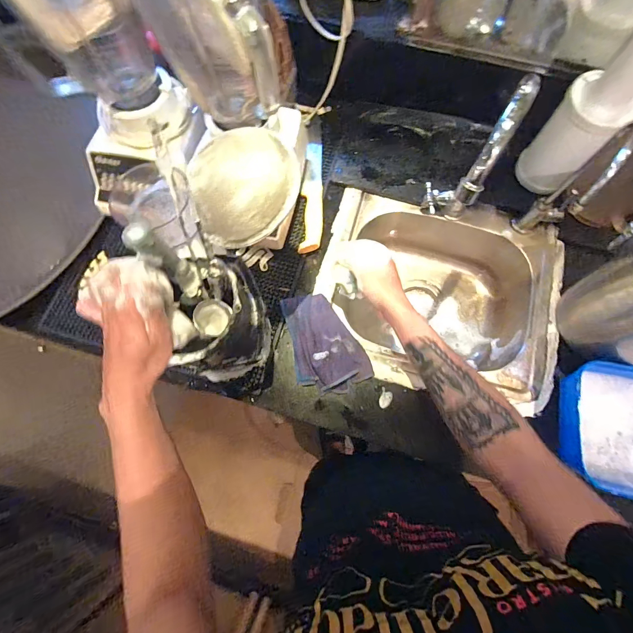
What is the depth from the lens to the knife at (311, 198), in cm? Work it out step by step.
Edge pixels: (315, 143), (309, 253)
Real size across the line of sight ~ 19.8 cm
Size in the image = sqrt((315 - 309)**2 + (253 - 143)**2) = 110 px
Focal length ~ 340 px
Distance = focal length * real size / size in the image = 340 * 19.8 / 110 = 61.2 cm
